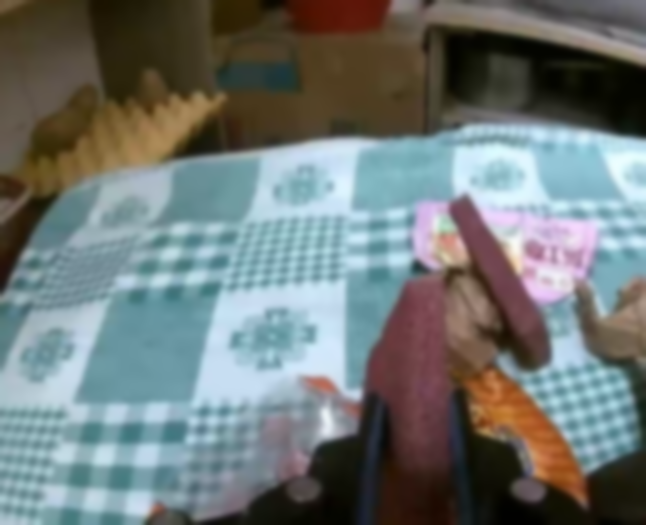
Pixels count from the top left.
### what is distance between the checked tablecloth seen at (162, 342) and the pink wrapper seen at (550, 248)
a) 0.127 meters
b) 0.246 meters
b

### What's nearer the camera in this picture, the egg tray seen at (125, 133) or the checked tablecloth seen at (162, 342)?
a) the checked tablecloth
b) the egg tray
a

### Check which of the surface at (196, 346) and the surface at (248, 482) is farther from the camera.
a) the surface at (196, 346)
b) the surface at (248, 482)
a

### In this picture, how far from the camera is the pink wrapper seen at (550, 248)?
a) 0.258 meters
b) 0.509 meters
a

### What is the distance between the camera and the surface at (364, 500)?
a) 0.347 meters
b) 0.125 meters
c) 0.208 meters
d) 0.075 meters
d

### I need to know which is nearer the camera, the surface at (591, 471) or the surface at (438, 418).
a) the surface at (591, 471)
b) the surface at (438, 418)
b

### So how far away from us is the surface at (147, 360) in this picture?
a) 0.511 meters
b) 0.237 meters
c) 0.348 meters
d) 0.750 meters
b

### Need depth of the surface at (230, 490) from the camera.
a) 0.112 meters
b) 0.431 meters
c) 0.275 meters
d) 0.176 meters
d

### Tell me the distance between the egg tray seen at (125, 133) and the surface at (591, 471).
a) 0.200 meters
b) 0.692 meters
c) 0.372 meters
b

